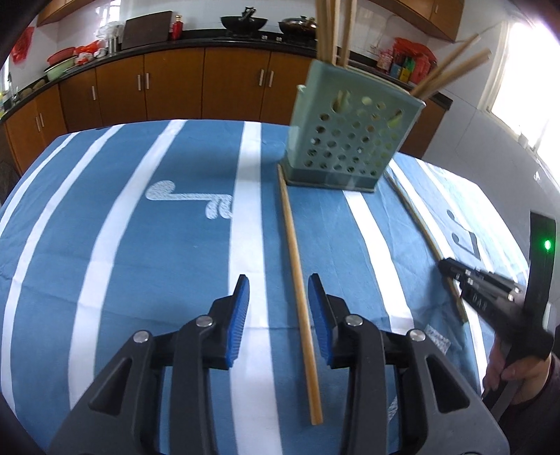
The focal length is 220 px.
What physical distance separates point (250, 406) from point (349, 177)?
0.812ft

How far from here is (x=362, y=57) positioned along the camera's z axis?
1.331 metres

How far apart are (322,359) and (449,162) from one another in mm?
1937

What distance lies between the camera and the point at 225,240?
0.581 ft

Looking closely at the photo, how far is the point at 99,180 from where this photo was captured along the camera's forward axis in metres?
0.192

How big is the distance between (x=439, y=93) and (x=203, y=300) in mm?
2214

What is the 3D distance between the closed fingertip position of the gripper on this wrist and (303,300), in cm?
3.2

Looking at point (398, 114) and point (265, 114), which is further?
point (265, 114)

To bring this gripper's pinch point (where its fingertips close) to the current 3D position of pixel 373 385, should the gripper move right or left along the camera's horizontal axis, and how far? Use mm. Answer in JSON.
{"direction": "right", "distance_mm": 27}

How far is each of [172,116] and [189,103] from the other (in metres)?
0.144

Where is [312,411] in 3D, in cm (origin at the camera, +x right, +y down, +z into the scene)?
(2.1, 11.5, 9.9)

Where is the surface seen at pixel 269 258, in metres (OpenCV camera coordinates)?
(-0.008, 0.024, 0.175)

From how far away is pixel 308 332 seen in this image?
0.443 feet

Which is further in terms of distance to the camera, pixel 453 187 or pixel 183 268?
pixel 453 187

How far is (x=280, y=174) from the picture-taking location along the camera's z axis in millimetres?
243

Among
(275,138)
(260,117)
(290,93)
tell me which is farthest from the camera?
(260,117)

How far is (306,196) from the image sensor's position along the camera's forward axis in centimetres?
23.4

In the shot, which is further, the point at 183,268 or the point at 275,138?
the point at 275,138

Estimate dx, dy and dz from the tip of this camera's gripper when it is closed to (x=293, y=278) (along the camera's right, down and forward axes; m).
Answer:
(0.011, 0.004, 0.034)

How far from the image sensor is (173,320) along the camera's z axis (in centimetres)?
12.5

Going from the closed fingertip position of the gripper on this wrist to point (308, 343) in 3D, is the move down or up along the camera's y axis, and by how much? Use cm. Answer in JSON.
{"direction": "down", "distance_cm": 4.3}

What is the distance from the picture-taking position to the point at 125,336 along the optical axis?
107 mm

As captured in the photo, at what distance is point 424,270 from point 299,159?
18.5 centimetres

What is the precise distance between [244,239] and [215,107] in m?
1.260

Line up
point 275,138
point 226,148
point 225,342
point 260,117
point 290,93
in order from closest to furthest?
point 225,342, point 226,148, point 275,138, point 290,93, point 260,117

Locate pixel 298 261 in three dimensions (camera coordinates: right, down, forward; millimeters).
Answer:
(15, 26, 171)

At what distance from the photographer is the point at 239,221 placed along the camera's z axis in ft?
0.633
